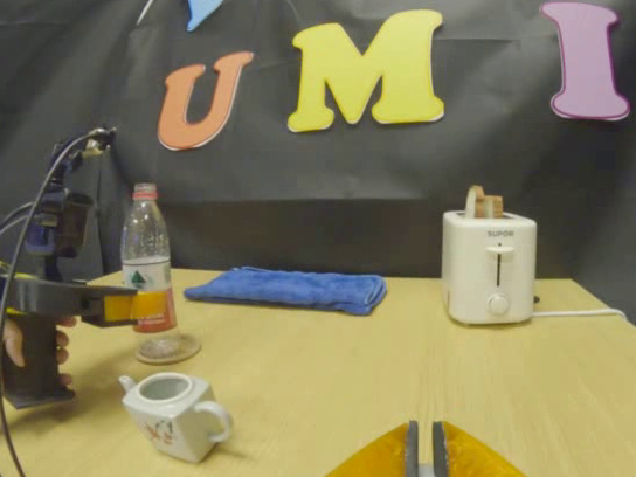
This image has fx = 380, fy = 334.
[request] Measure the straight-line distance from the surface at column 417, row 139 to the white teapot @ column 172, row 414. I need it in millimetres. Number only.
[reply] 680
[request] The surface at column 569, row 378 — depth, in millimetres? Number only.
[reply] 289
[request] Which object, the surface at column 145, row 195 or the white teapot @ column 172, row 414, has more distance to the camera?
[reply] surface at column 145, row 195
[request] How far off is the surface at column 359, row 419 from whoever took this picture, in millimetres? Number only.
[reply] 288
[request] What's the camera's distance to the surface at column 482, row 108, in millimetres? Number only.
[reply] 630
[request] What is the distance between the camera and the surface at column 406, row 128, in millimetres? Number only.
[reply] 722
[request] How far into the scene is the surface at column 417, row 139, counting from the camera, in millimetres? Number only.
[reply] 710
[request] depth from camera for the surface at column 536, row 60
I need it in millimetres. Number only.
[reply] 548
